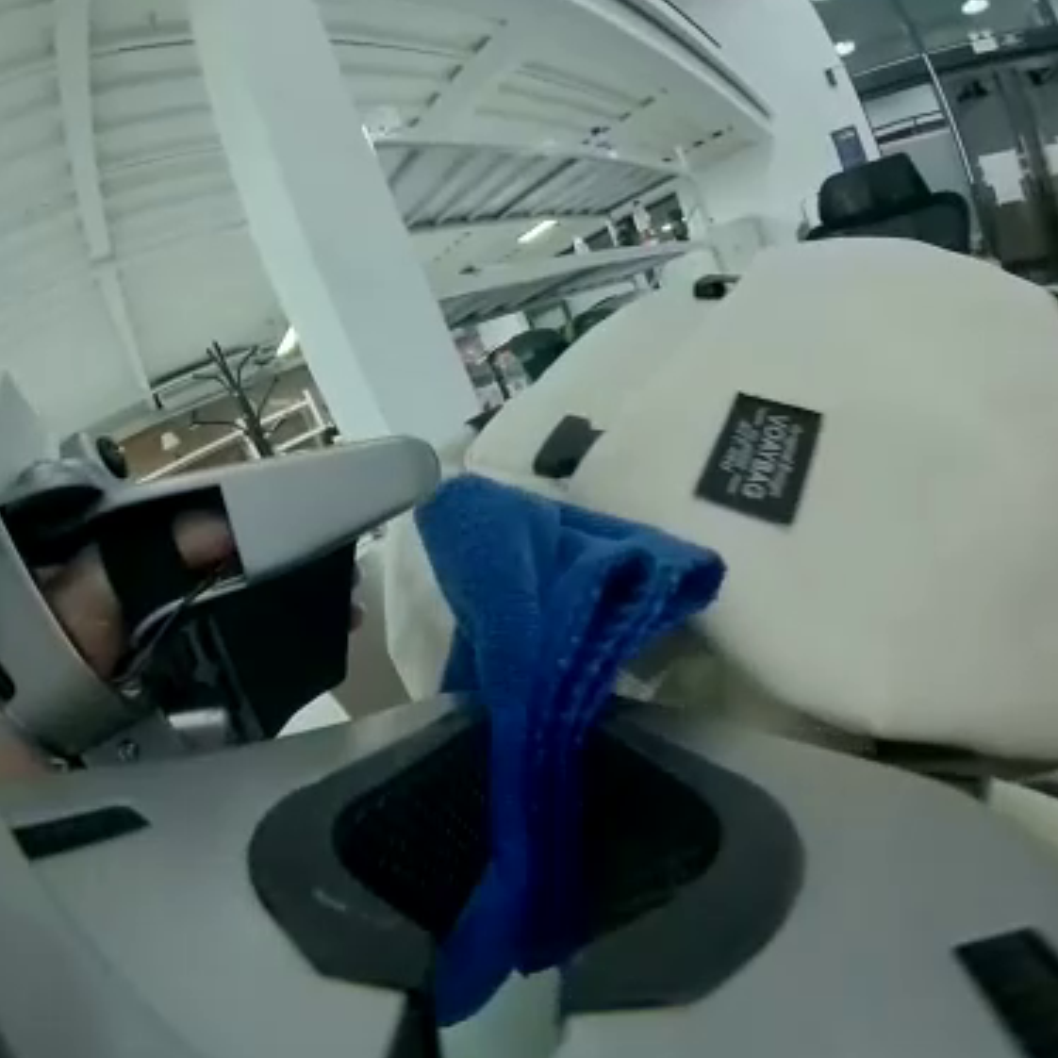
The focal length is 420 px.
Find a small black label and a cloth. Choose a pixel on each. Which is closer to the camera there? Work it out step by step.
Small black label: at (762, 454), depth ~ 12.2 cm
Cloth: at (541, 603), depth ~ 9.6 cm
Compare the depths: 9.6 < 12.2
Answer: cloth
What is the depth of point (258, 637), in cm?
12.1
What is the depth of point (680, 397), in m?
0.149
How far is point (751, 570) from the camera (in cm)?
10.8
